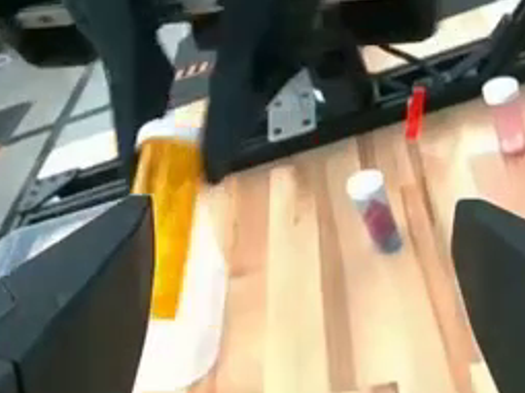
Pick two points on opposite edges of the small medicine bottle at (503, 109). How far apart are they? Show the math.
Physical size ≈ 6.5 cm
Edge pixels: (497, 77), (512, 155)
Size in the image = sqrt((512 - 497)^2 + (155 - 77)^2) = 79 px
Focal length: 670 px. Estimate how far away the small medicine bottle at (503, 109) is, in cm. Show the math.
Distance from the camera = focal length * physical size / size in the image = 670 * 6.5 / 79 = 55.1 cm
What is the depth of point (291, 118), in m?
0.671
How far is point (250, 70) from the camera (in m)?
0.237
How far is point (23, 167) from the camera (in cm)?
285.7
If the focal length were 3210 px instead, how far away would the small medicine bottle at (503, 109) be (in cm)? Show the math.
Distance from the camera = focal length * physical size / size in the image = 3210 * 6.5 / 79 = 264.1 cm
